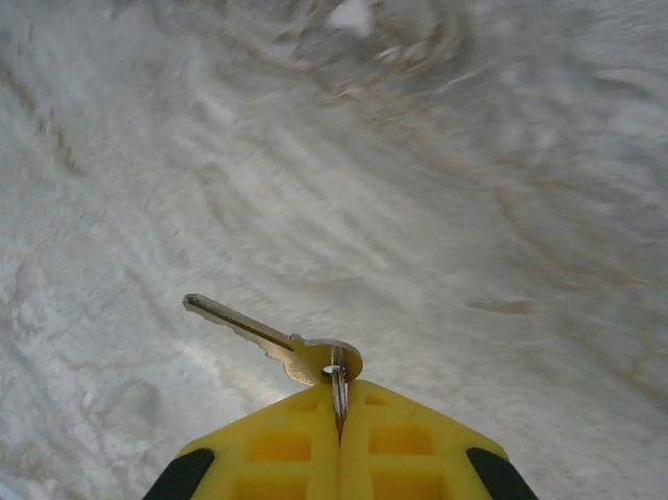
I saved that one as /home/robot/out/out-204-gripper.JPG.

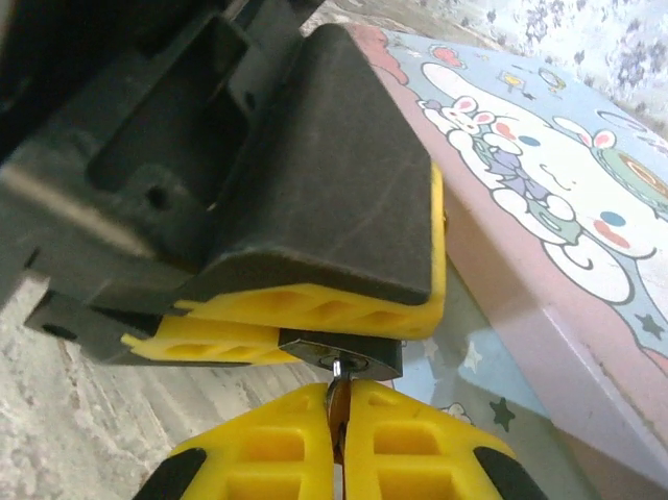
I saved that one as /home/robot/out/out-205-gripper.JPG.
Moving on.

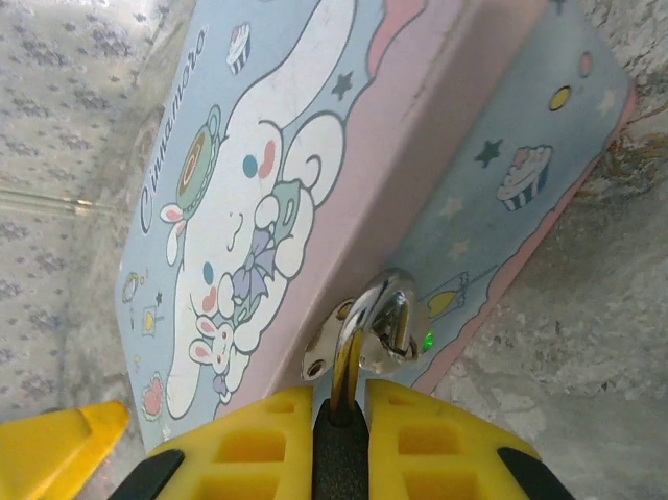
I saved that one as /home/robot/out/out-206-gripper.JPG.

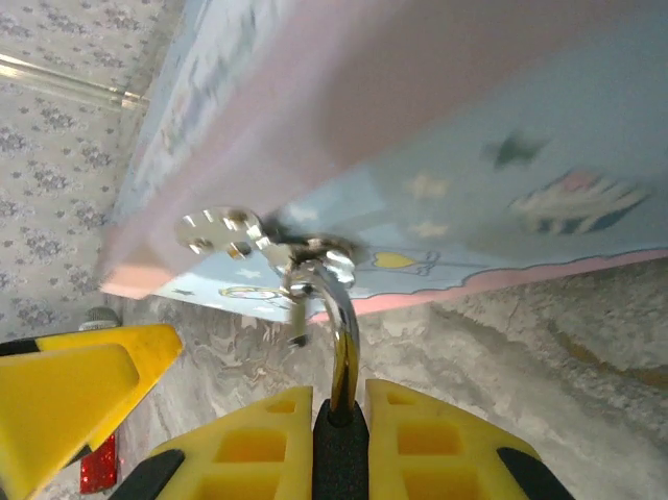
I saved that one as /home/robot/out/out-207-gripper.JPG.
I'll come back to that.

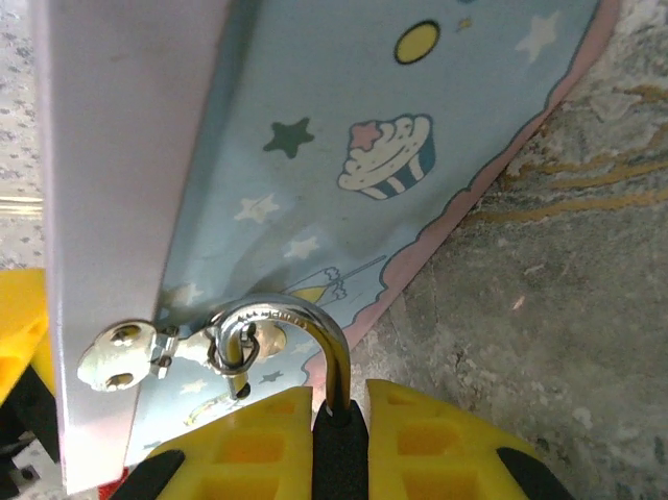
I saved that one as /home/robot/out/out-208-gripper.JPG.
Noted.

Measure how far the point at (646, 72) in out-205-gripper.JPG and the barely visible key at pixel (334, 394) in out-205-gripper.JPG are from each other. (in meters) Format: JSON {"value_m": 0.546}
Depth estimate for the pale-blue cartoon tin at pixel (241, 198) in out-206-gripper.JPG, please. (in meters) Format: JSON {"value_m": 0.111}
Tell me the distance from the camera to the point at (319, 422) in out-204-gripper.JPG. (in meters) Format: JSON {"value_m": 0.073}
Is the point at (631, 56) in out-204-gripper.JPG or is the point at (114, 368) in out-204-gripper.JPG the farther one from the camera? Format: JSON {"value": "point at (114, 368) in out-204-gripper.JPG"}
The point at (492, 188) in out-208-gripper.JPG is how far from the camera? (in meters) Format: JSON {"value_m": 0.083}
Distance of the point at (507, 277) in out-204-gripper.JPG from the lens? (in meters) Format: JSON {"value_m": 0.168}
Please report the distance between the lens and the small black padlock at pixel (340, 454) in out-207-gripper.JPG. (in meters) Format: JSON {"value_m": 0.071}
